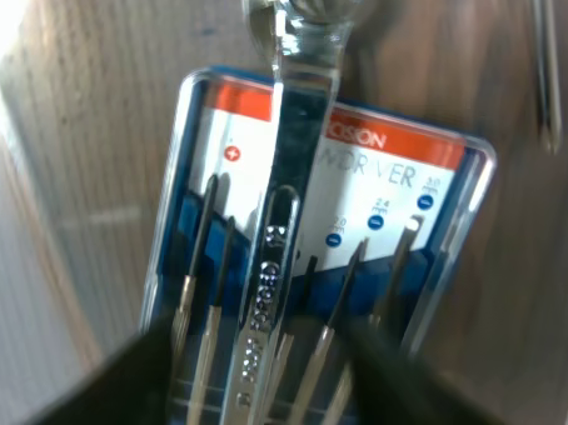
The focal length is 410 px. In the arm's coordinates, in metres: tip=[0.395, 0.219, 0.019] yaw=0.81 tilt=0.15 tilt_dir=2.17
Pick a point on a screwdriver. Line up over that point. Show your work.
Screwdriver: at (315, 364)
Where the gripper would land: (258, 319)
Error right in the picture: about 0.017 m
Error up in the picture: about -0.017 m
Picture right, in the arm's axes = (cos(yaw), sin(yaw)) = (cos(0.81), sin(0.81)) = (0.689, 0.724)
Picture up, in the arm's axes = (-sin(yaw), cos(yaw)) = (-0.724, 0.689)
Move = error right * picture right + error up * picture up = 0.017 * (0.689, 0.724) + (-0.017) * (-0.724, 0.689) = (0.024, 0.001) m
New position = tip + move = (0.395, 0.219) + (0.024, 0.001) = (0.419, 0.220) m
Distance to move = sqrt(0.024^2 + 0.001^2) = 0.024 m
Already lined up (within 0.02 m)? 0.024 >= 0.02, so no
